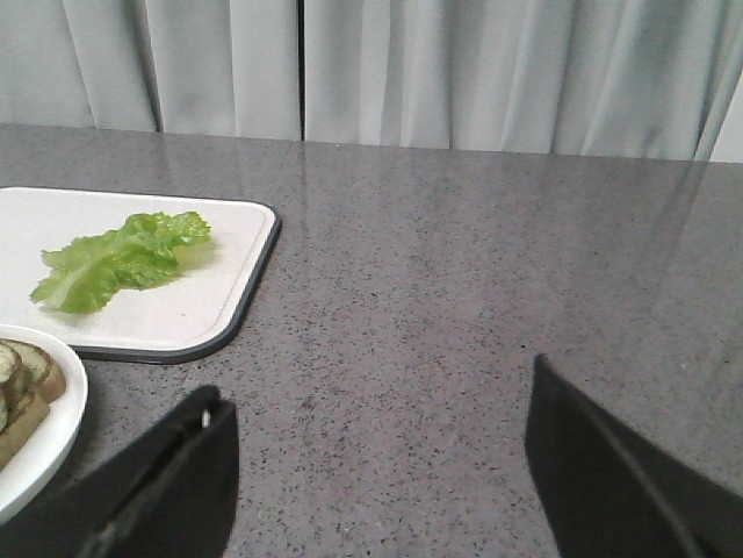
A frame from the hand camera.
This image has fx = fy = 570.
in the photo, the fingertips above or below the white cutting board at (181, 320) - below
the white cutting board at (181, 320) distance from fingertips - 34.2 centimeters
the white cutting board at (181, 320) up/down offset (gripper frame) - down 11.7 centimeters
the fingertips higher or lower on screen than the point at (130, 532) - higher
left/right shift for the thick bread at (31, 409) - left 20.0 centimeters
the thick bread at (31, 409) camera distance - 33.6 centimeters
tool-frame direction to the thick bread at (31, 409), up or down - down
